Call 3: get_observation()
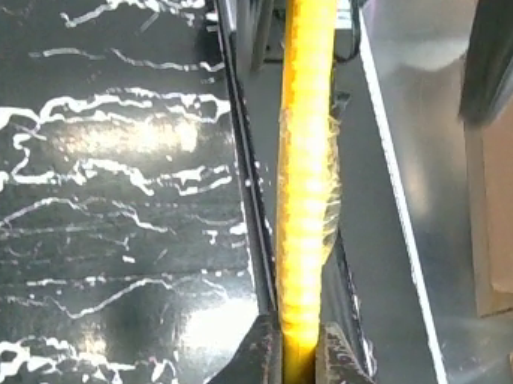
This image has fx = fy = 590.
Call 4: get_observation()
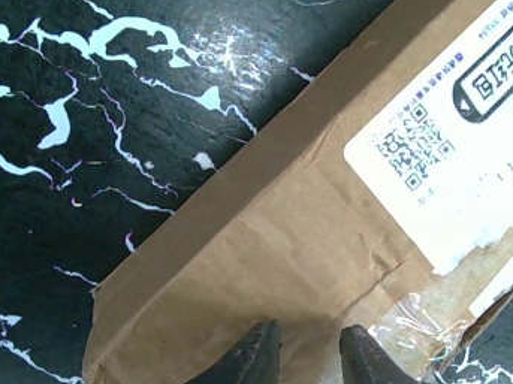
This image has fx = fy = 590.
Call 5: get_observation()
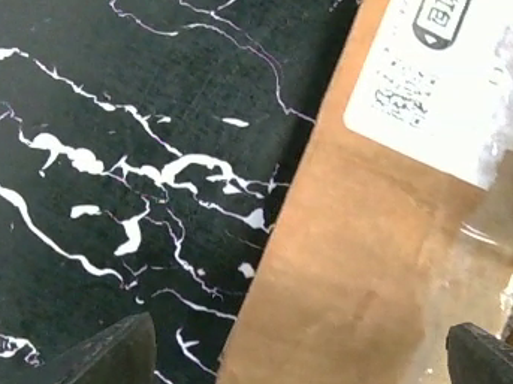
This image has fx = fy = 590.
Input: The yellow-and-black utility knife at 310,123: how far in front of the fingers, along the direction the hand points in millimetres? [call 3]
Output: 13 millimetres
